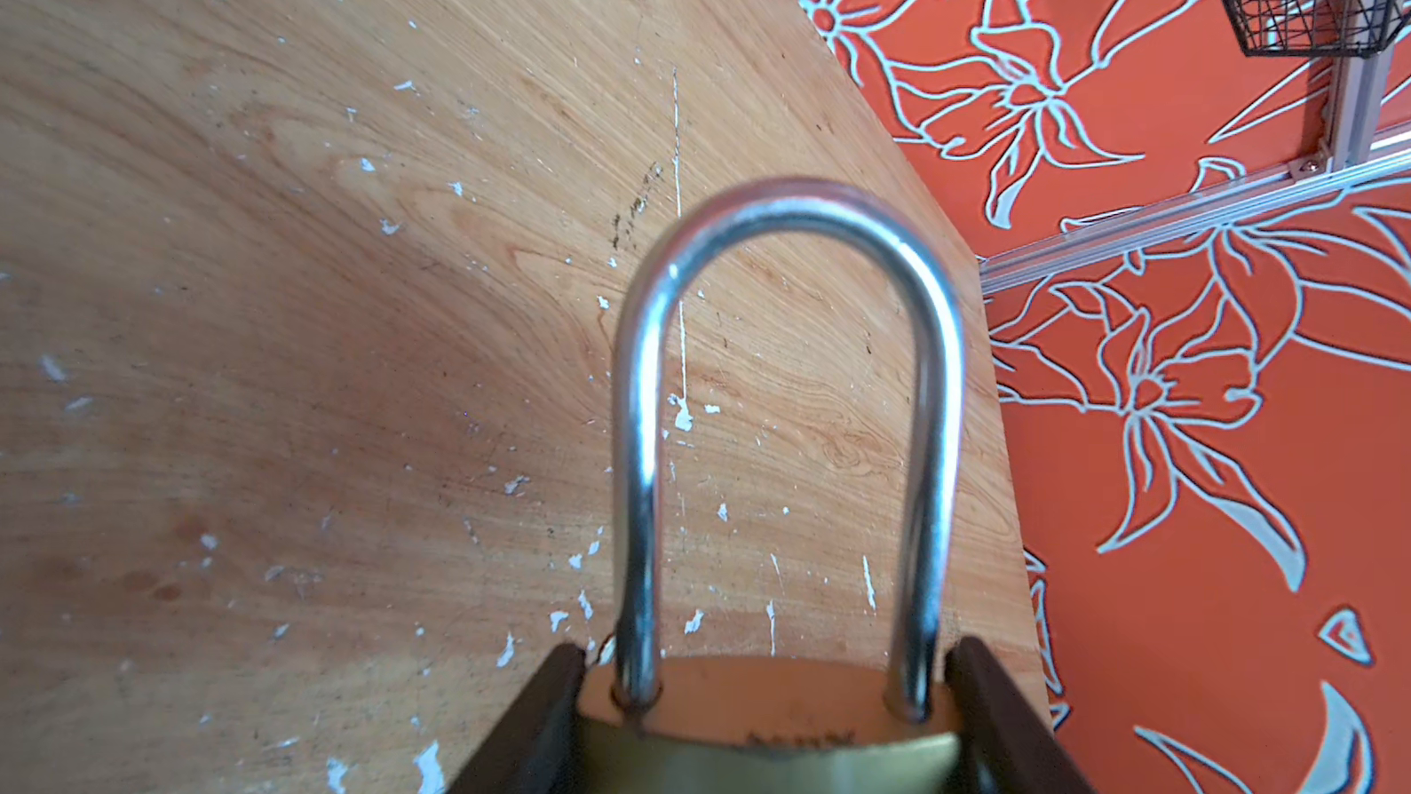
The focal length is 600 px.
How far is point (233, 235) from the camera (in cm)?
14.5
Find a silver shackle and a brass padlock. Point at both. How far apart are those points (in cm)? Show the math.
Silver shackle: pixel (786, 205), depth ≈ 7.3 cm
Brass padlock: pixel (757, 767), depth ≈ 7.2 cm
Offset across the image ≈ 6.4 cm
Depth offset = 7.3 − 7.2 = 0.1 cm
Total distance = √(offset across the image² + depth offset²) = √(6.4² + 0.1²) = 6.4 cm
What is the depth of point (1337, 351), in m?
0.62
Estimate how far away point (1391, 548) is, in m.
0.55
